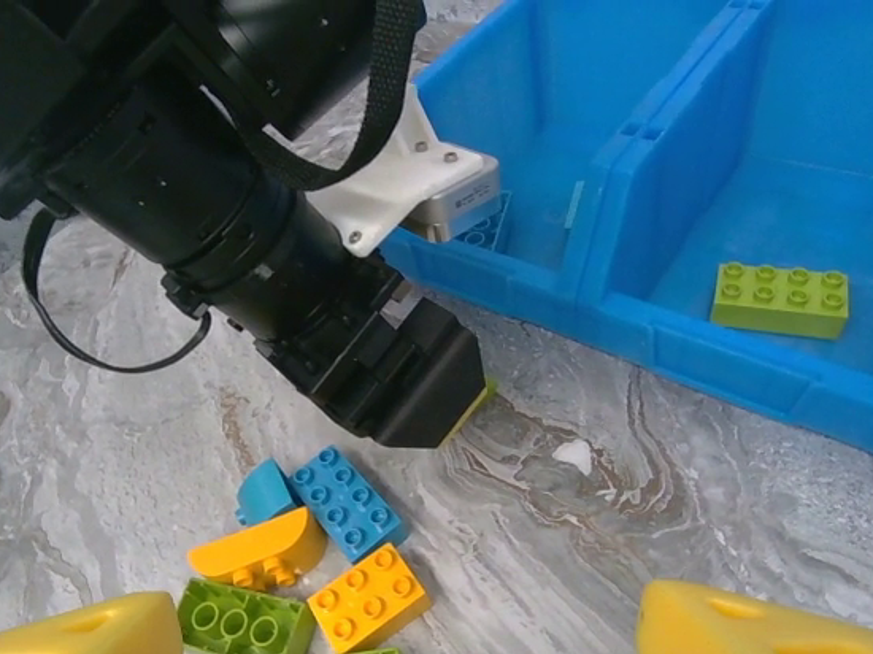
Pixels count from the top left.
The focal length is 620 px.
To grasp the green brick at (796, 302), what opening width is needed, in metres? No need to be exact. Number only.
0.04
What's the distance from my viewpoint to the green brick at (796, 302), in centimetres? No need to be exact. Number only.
32
